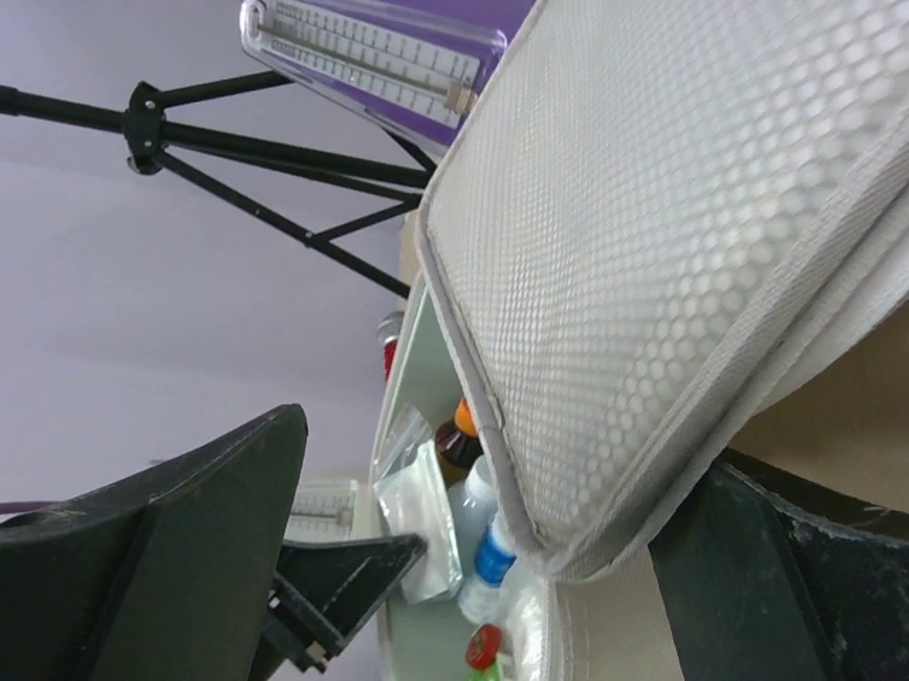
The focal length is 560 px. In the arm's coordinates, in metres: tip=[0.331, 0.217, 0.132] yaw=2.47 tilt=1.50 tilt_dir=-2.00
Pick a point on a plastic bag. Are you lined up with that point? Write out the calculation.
Plastic bag: at (412, 495)
Going straight down, the gripper lands at: (532, 423)
Gap right in the picture ≈ -0.235 m
Gap up in the picture ≈ 0.022 m (measured parallel to the ground, though from here the point appears below the landing spot)
Picture right, in the arm's axes = (cos(yaw), sin(yaw)) = (cos(2.47), sin(2.47)) = (-0.783, 0.622)
Picture up, in the arm's axes = (-sin(yaw), cos(yaw)) = (-0.622, -0.783)
Move = gap right × picture right + gap up × picture up = -0.235 × (-0.783, 0.622) + 0.022 × (-0.622, -0.783) = (0.170, -0.163) m
Target = tip + move = (0.331, 0.217) + (0.170, -0.163) = (0.501, 0.054) m
Distance to move = √(0.170² + (-0.163)²) = 0.236 m
Lined up (within 0.02 m)? 0.236 ≥ 0.02, so no
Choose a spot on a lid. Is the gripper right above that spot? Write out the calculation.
Lid: at (485, 644)
Going straight down, the gripper lands at: (532, 423)
Gap right in the picture ≈ -0.197 m
Gap up in the picture ≈ -0.065 m
Picture right, in the arm's axes = (cos(yaw), sin(yaw)) = (cos(2.47), sin(2.47)) = (-0.783, 0.622)
Picture up, in the arm's axes = (-sin(yaw), cos(yaw)) = (-0.622, -0.783)
Move = gap right × picture right + gap up × picture up = -0.197 × (-0.783, 0.622) + (-0.065) × (-0.622, -0.783) = (0.195, -0.072) m
Target = tip + move = (0.331, 0.217) + (0.195, -0.072) = (0.526, 0.145) m
Distance to move = √(0.195² + (-0.072)²) = 0.208 m
Lined up (within 0.02 m)? 0.208 ≥ 0.02, so no
